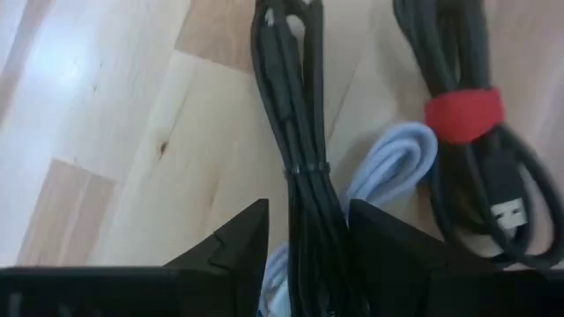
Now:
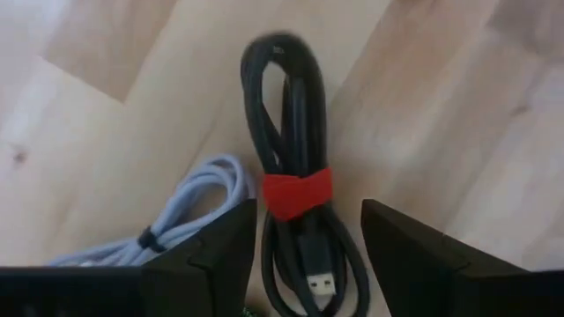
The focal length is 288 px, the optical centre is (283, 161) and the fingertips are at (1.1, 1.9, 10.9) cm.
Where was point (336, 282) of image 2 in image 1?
[526, 208]
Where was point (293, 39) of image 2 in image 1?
out of view
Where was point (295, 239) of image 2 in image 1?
[480, 164]
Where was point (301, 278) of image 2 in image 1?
[489, 209]
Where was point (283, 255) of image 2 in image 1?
[472, 178]
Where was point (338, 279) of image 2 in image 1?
[529, 205]
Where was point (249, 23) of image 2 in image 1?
out of view
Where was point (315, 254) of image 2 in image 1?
[502, 179]
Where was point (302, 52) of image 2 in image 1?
out of view
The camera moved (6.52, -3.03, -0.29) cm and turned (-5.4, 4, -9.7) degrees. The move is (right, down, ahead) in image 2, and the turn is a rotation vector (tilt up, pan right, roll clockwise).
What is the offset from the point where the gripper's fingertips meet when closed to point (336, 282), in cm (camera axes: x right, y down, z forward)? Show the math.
In image 1: (526, 208)
Lens distortion: small
Without the rotation = (526, 208) rotated by (5.4, -4, 9.7) degrees = (482, 215)
Parallax in x = 482 - 336 = 146 px
Pixels from centre = 482 - 283 = 199 px
Depth = (focal length * move right - pixels from centre * move ahead) / parallax = (288 * 6.52 - 199 * (-0.29)) / 146 = (1877.76 - (-57.71)) / 146 = 1935.47 / 146 = 13.3 cm
Right of the camera = (x - centre x) * depth / focal length = (336 - 283) * 13.3 / 288 = 2.4 cm
Down from the camera = (y - centre y) * depth / focal length = (282 - 161) * 13.3 / 288 = 5.6 cm
From the fingertips = (right, down, depth) - fingertips = (2.4, 5.6, 13.3) - (1.1, 1.9, 10.9) = (1.3, 3.7, 2.4) cm
Between the fingers? no
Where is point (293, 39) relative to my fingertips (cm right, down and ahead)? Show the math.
In image 1: out of view, so can't triangulate
Depth by eye: about 11.5 cm
Right of the camera = (x - centre x) * depth / focal length = (293 - 283) * 11.5 / 288 = 0.4 cm
Down from the camera = (y - centre y) * depth / focal length = (39 - 161) * 11.5 / 288 = -4.9 cm
From the fingertips = (right, down, depth) - fingertips = (0.4, -4.9, 11.5) - (1.1, 1.9, 10.9) = (-0.7, -6.8, 0.6) cm
Between the fingers? no
